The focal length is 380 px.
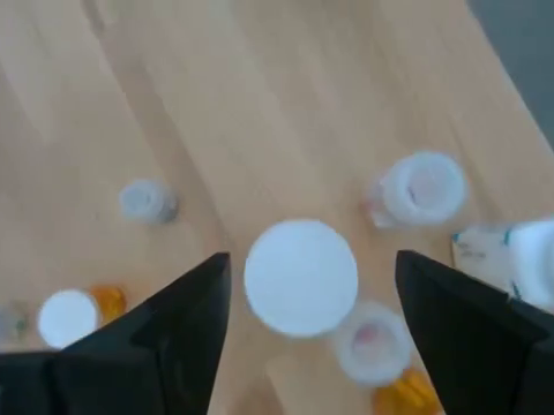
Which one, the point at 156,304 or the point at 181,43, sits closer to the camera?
the point at 156,304

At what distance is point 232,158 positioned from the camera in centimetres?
20.9

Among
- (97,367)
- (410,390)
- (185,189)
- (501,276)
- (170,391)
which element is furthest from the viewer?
(185,189)

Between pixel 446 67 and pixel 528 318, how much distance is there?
179 mm

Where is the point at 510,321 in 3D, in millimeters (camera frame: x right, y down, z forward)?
(41, 20, 65)

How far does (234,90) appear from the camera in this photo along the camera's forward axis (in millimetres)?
206

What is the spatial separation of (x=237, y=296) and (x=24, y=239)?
21.0cm

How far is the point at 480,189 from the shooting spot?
20.6 centimetres

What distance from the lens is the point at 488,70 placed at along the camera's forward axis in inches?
8.17

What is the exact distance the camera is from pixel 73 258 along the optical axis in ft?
1.147

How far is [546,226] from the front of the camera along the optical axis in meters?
0.146

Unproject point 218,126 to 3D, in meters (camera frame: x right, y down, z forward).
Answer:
(-0.033, -0.046, 0.209)

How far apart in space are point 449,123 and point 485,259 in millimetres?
79

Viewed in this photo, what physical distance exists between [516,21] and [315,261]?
1.164 meters

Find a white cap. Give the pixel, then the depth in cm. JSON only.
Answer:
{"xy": [300, 277], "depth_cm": 12.8}

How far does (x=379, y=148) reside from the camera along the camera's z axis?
207mm

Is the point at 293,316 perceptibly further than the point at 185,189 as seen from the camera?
No

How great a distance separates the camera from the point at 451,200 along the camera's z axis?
0.497 ft
